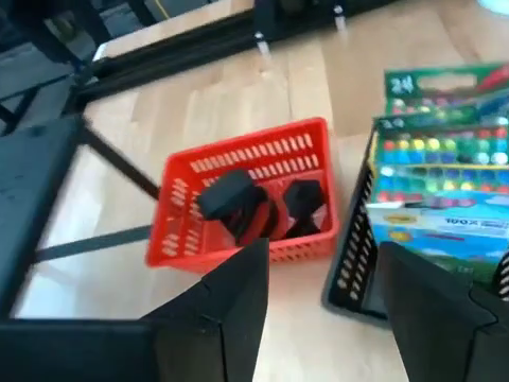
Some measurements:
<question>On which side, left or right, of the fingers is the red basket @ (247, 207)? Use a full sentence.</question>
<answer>In this image, the red basket @ (247, 207) sits on the gripper's left.</answer>
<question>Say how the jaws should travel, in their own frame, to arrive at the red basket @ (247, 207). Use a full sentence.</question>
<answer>The gripper should go 4.7 centimeters to the left, 5.8 centimeters down and 18.3 centimeters forward.</answer>
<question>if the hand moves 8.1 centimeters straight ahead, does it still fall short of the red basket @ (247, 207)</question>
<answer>yes</answer>
